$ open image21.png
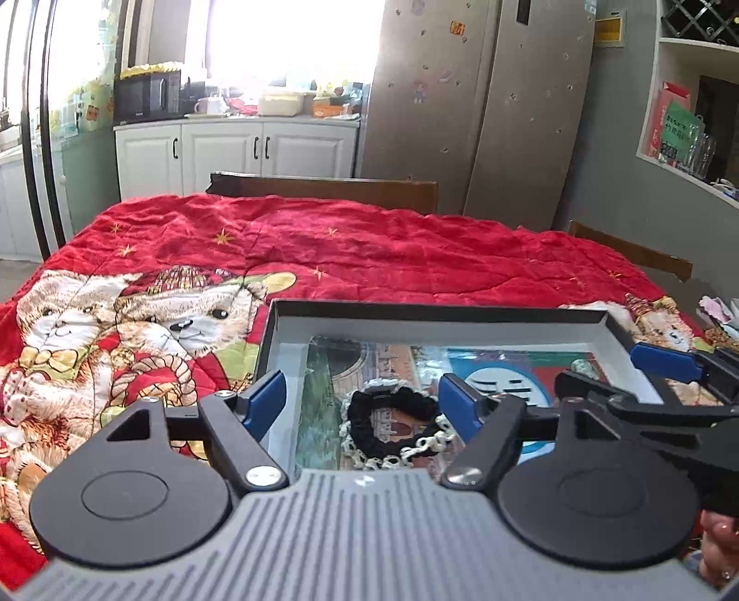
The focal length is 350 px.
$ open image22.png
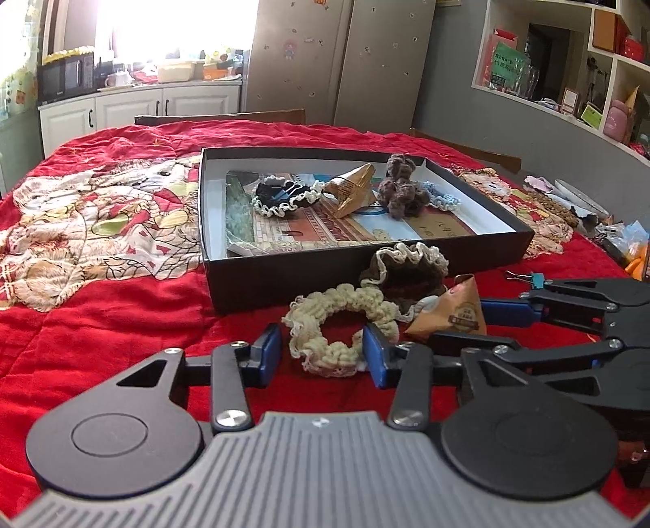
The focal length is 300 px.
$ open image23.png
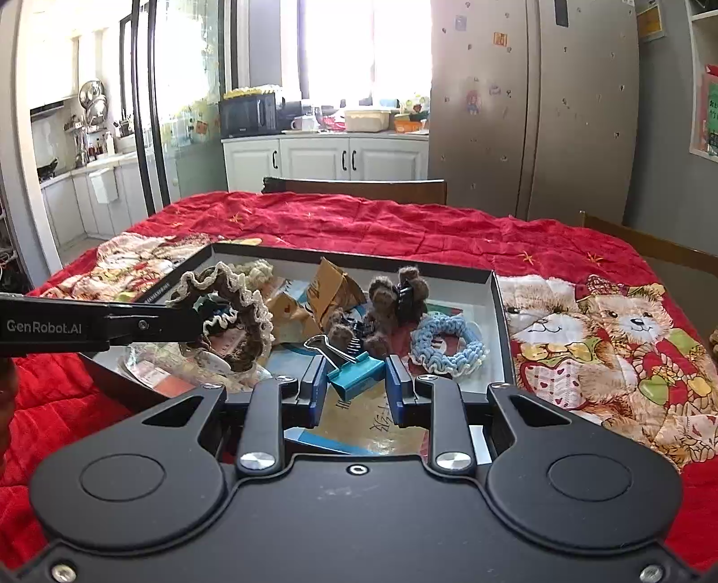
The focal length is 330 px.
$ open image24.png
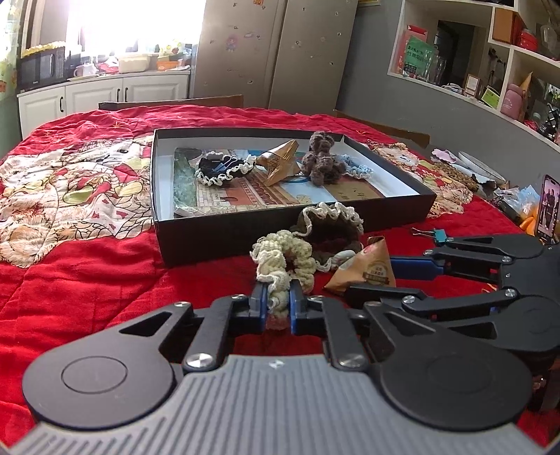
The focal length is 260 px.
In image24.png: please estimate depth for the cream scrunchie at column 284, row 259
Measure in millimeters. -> 157
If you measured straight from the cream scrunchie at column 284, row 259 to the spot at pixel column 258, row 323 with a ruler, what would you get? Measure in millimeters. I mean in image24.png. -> 65
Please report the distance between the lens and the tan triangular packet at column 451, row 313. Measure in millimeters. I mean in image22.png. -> 168
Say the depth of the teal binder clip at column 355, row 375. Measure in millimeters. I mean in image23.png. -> 131
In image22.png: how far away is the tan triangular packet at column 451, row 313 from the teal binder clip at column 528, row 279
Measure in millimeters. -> 162
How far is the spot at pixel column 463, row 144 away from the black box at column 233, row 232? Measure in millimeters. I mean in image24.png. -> 1113
